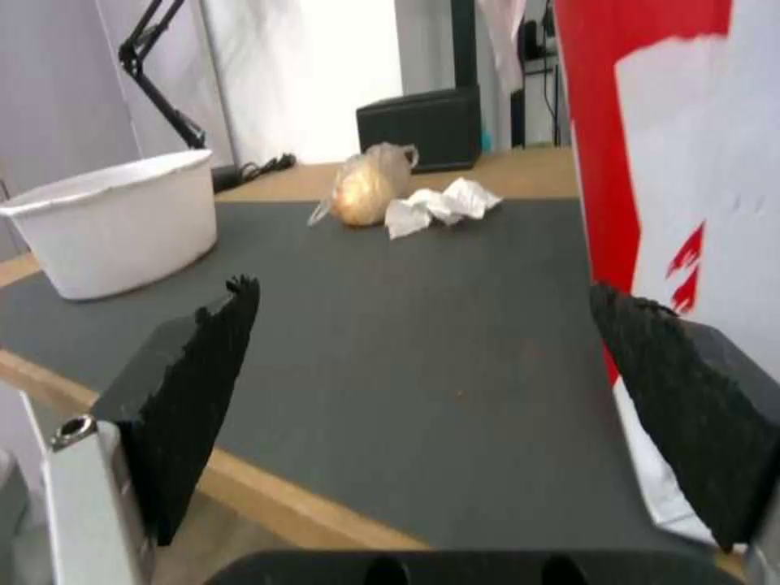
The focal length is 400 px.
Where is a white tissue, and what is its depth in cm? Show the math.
Location: (464, 200)
Edge pixels: (385, 217), (491, 193)
Size in pixels = sqrt((491 - 385)^2 + (217 - 193)^2) = 109 px
Physical size ≈ 12.6 cm
Distance = focal length * physical size / size in pixels = 400 * 12.6 / 109 = 46.2 cm
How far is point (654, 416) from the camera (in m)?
0.09
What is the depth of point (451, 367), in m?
0.25
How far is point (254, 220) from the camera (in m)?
0.61
